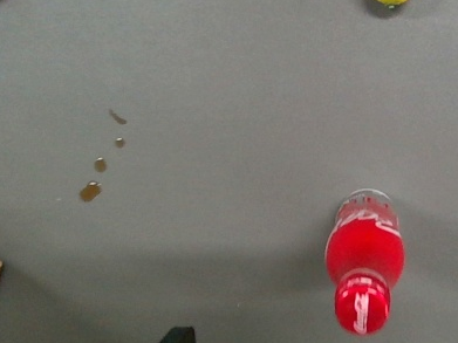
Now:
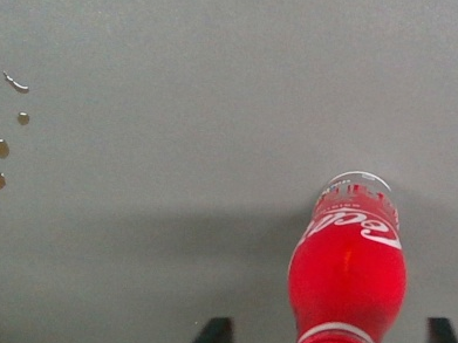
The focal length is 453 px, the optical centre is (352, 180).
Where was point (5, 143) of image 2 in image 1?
[104, 161]
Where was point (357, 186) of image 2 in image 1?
[369, 198]
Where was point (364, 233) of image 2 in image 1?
[378, 224]
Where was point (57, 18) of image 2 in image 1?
[153, 71]
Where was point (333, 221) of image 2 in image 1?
[356, 217]
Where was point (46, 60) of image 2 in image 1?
[141, 100]
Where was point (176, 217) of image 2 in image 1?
[229, 220]
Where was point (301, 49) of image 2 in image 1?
[330, 99]
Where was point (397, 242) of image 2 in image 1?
[400, 235]
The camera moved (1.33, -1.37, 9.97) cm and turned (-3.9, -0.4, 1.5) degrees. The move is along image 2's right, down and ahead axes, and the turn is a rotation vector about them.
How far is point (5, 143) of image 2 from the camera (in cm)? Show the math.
Same point in image 1: (104, 161)
Lens distortion: too large to triangulate
Depth: about 30.0 cm
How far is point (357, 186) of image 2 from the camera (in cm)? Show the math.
Same point in image 1: (369, 198)
Lens distortion: small
Corrected for the turn = (369, 198) rotated by (3.9, 0.4, -1.5) degrees = (372, 167)
Parallax in y = 167 - 186 = -19 px
Pixels from centre = 167 - 180 = -13 px
Depth = (focal length * move down - pixels from centre * move ahead) / parallax = (453 * (-1.37) - (-13) * 9.97) / (-19) = (-620.61 - (-129.61)) / (-19) = -491 / (-19) = 25.8 cm
